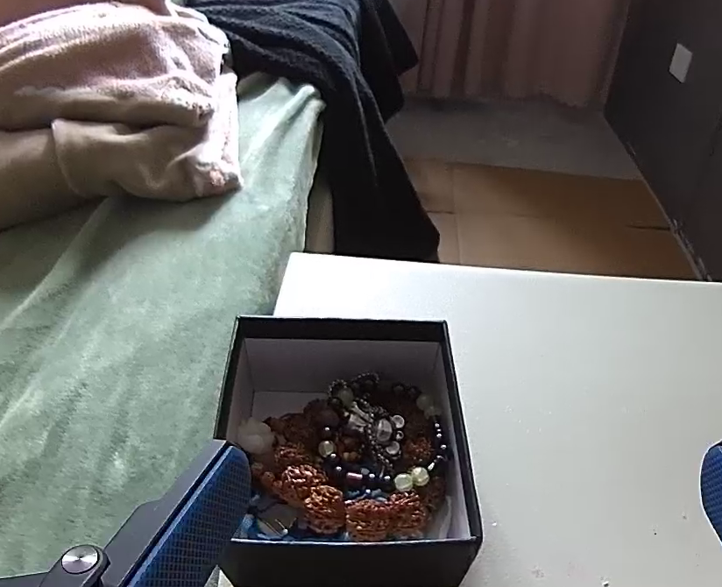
What's the range from the camera to the white table at (626, 396)?
A. 122.1 cm B. 29.2 cm C. 14.3 cm D. 59.7 cm
B
The black knit throw at (329, 45) and the white table at (626, 396): distance?
A. 93.6 cm B. 60.2 cm C. 38.7 cm D. 24.9 cm
B
What's the distance from my viewpoint to the black knit throw at (329, 45)?
A. 115.1 cm B. 68.8 cm
B
Give me the depth of the small black box at (352, 560).
A. 11.0 cm B. 18.5 cm C. 30.9 cm
B
Can you tell how far the spot at (293, 220) is from the camera?
A. 31.5 cm B. 73.7 cm C. 48.2 cm
C
Identify whichever of the spot at (452, 112) and the spot at (154, 254) lies farther from the camera.
A. the spot at (452, 112) B. the spot at (154, 254)
A
